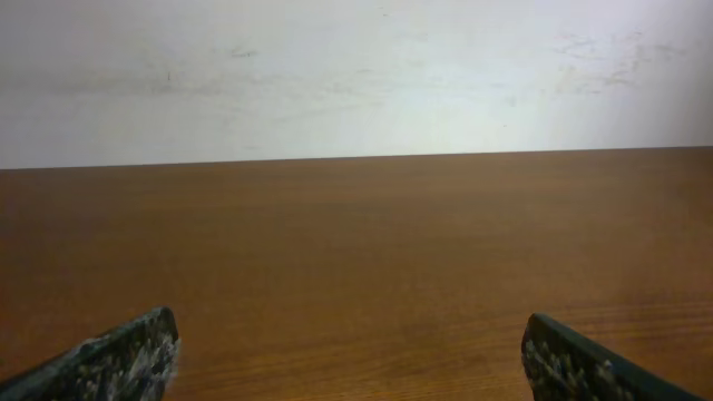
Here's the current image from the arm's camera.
Is the separation between the surface at (666, 128) and the camera under 1000 mm? -> Yes
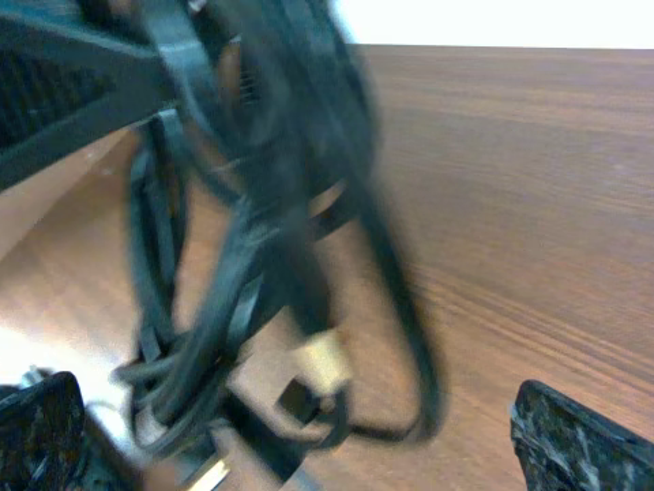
Is the separation between the surface at (519, 105) and the camera under 330 mm? -> No
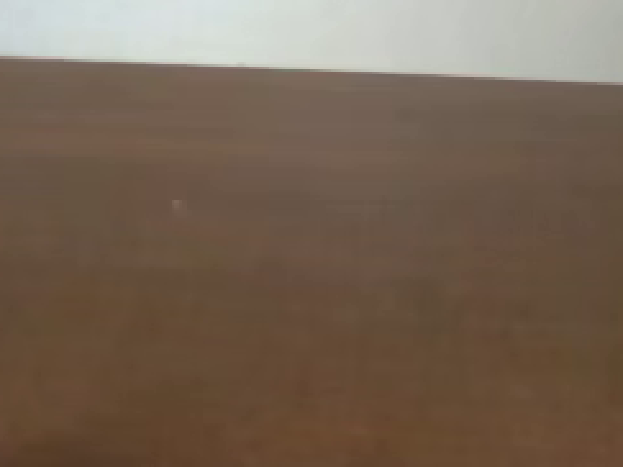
Is the separation between the surface at (232, 355) and the camera under 190 mm? -> No
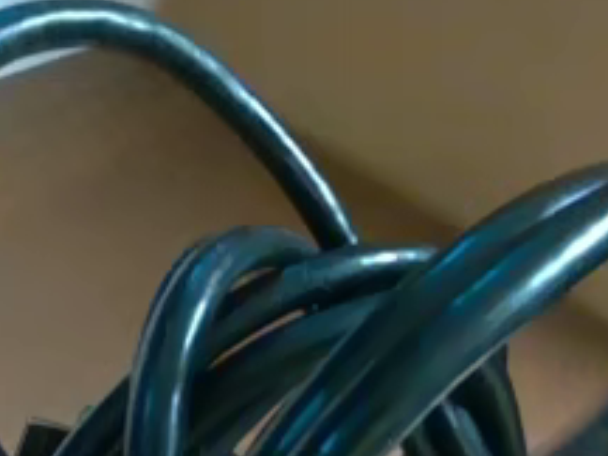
Is the separation between the surface at (190, 358) and the camera under 200 mm? -> Yes
